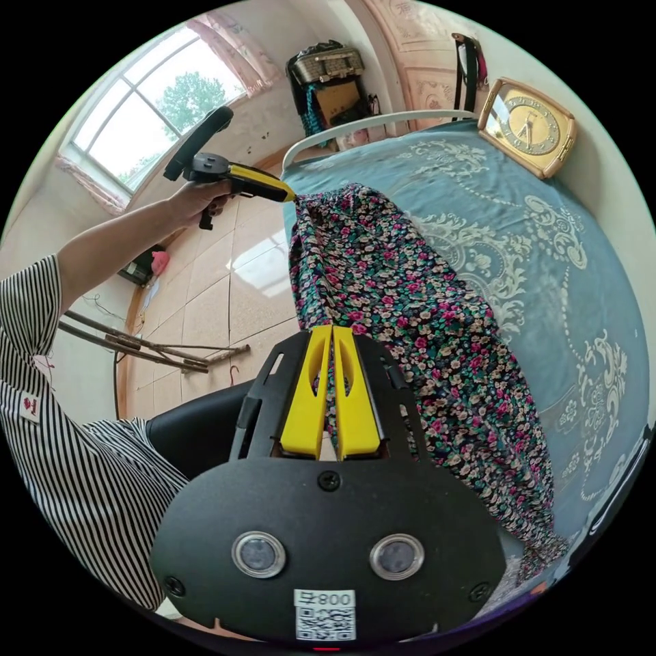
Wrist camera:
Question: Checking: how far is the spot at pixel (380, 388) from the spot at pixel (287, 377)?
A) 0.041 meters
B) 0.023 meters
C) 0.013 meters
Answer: A) 0.041 meters

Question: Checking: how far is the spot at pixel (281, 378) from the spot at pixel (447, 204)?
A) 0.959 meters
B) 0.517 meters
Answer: B) 0.517 meters

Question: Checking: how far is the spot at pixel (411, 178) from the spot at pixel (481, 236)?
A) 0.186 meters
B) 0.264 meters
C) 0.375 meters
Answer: B) 0.264 meters

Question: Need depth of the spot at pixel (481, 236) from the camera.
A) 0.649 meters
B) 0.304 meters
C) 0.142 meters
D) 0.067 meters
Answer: B) 0.304 meters

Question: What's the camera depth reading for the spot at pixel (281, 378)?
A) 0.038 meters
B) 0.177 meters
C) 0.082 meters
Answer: C) 0.082 meters

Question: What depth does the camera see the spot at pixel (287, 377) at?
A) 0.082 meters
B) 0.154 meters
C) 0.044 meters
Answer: A) 0.082 meters

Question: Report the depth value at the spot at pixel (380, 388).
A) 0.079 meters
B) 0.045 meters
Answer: A) 0.079 meters

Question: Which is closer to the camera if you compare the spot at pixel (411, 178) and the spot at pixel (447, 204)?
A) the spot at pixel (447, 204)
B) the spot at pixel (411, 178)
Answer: A) the spot at pixel (447, 204)

